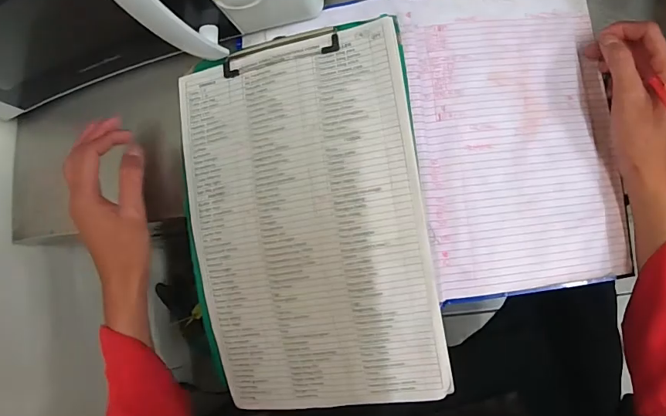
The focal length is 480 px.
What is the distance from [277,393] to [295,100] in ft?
0.87

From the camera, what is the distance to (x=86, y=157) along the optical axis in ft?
1.24

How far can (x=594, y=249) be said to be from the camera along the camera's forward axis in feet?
1.17

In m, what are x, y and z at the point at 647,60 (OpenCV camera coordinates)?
(0.244, -0.125, 0.307)

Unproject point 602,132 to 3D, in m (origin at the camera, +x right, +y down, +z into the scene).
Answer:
(0.232, -0.070, 0.364)

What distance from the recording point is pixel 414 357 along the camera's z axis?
37.6 cm

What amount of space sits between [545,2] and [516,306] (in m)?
0.37

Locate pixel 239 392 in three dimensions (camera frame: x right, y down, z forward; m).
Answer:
(-0.097, 0.176, 0.434)

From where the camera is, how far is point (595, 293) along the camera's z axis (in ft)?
1.74

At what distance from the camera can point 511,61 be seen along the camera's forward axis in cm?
37.9

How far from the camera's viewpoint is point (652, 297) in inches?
12.08

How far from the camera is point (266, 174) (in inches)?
16.55

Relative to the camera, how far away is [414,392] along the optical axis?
0.38 m

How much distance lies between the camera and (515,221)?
1.232 feet
